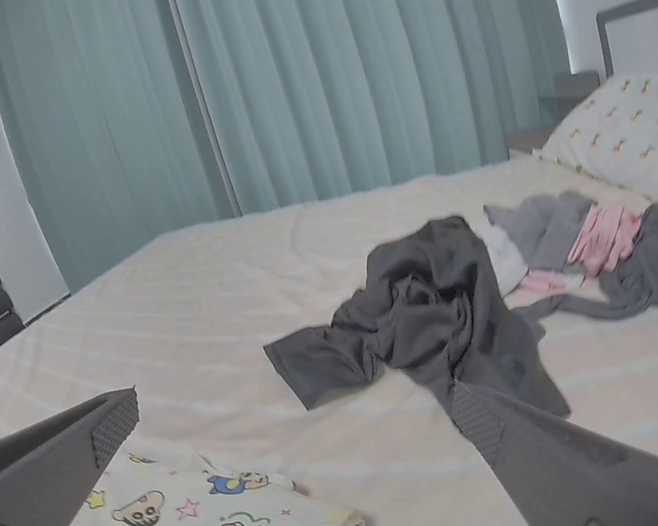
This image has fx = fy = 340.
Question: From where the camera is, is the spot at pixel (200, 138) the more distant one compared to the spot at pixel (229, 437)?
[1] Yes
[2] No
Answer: 1

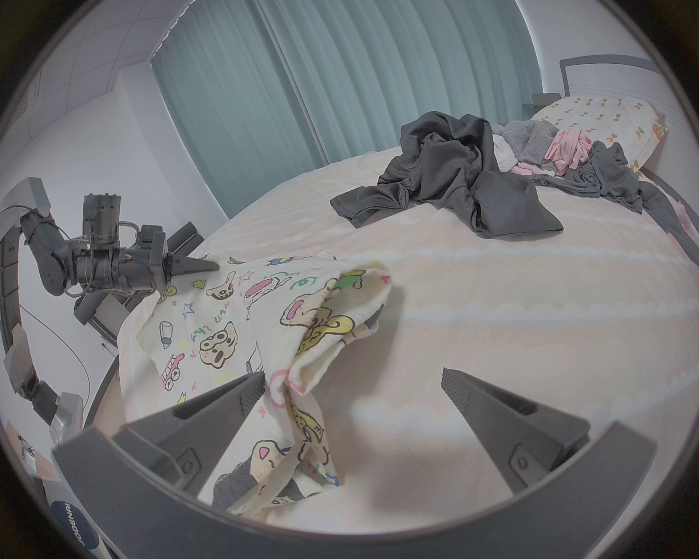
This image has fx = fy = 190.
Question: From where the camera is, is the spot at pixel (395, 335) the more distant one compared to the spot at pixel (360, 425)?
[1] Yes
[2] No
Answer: 1

